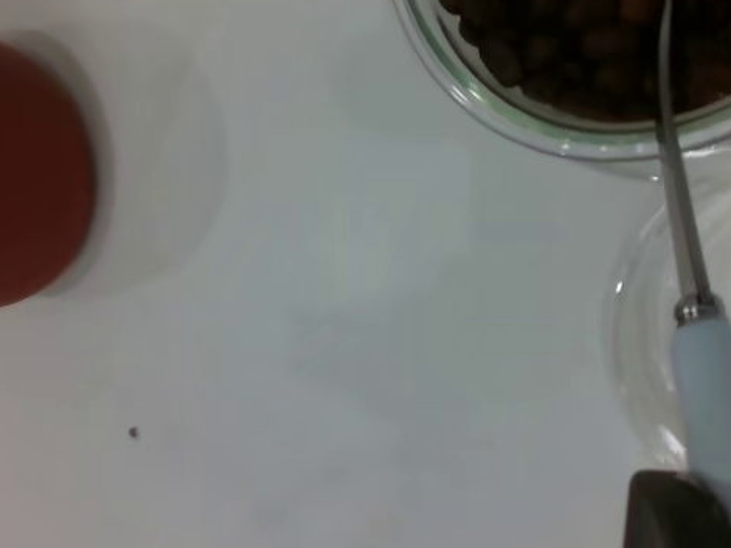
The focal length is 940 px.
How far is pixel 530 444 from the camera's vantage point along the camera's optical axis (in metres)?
0.25

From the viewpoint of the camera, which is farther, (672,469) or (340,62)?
(340,62)

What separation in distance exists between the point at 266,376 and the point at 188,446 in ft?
0.14

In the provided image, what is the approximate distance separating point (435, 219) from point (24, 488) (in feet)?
0.69

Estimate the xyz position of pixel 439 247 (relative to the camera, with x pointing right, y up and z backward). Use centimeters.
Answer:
(2.0, 0.7, -25.6)

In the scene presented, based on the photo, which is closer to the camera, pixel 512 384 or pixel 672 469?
pixel 672 469

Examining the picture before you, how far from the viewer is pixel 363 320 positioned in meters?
0.27

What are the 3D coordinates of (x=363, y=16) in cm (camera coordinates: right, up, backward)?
(0.0, 7.1, -26.0)

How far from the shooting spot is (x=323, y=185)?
274 millimetres

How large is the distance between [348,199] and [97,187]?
0.10 meters

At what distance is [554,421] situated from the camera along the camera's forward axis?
244mm

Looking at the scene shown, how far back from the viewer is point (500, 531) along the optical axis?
25.6cm

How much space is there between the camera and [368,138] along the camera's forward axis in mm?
264

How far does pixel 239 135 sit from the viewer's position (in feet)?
0.95

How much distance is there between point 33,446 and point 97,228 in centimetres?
9.4

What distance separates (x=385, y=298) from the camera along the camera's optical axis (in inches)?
10.52

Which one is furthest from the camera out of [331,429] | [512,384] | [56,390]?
[56,390]

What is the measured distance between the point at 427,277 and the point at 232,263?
0.07m

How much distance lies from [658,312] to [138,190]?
6.82 inches

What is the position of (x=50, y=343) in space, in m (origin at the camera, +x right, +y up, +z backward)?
(-0.116, -0.026, -0.347)

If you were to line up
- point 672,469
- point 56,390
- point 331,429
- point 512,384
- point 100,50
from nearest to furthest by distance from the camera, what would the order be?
point 672,469 → point 512,384 → point 331,429 → point 100,50 → point 56,390

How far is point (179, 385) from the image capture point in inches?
12.40

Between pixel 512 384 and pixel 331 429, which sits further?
pixel 331 429
